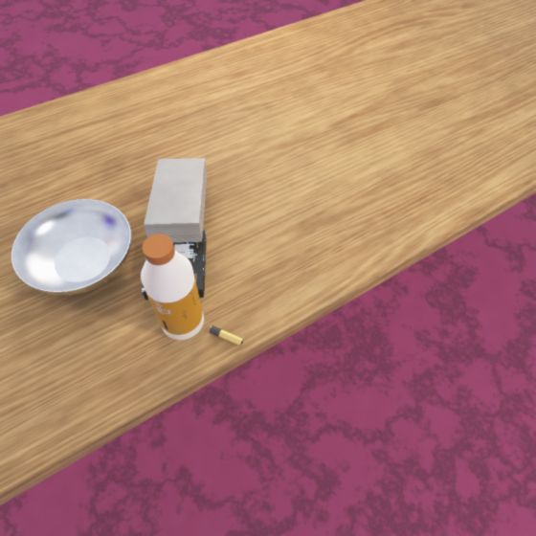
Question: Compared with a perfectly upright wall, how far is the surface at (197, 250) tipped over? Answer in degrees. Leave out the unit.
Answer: 90

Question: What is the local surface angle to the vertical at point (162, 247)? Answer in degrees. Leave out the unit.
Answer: 90

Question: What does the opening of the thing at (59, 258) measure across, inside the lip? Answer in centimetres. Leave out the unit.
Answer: 15.2

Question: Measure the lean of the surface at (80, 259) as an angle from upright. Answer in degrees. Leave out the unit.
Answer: 90

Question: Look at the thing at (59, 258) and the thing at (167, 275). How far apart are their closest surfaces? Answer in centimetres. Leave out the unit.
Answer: 7.3

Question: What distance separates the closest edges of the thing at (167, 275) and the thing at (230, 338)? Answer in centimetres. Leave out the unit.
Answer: 1.4

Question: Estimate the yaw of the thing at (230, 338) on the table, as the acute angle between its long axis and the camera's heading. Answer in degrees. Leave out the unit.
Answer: 67

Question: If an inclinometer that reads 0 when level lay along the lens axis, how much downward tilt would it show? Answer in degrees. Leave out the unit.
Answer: 57

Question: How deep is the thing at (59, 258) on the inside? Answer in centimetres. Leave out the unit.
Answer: 3.9

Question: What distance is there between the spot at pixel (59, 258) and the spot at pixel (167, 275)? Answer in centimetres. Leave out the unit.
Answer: 25.5

